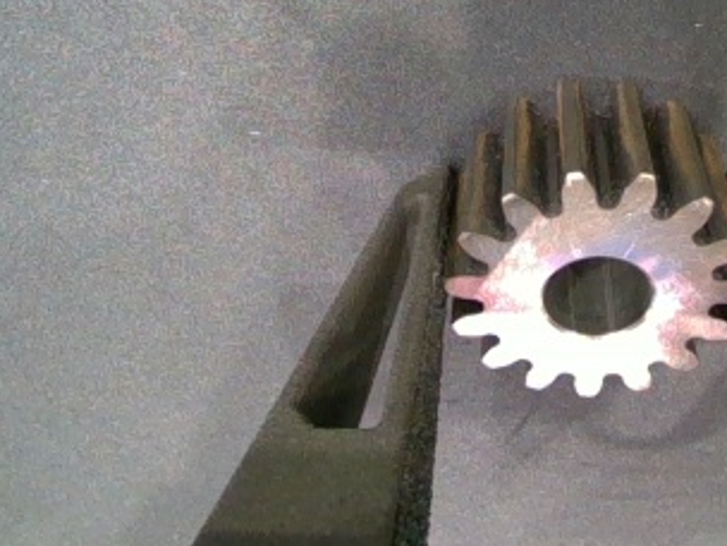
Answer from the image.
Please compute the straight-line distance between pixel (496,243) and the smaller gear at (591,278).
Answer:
2.0 centimetres
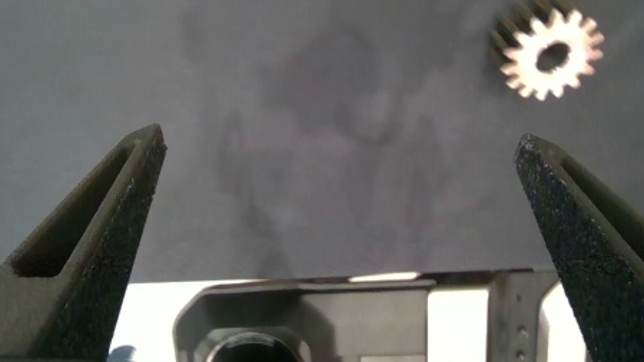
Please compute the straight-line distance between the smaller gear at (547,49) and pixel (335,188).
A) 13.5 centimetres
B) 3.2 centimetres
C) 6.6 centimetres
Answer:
A
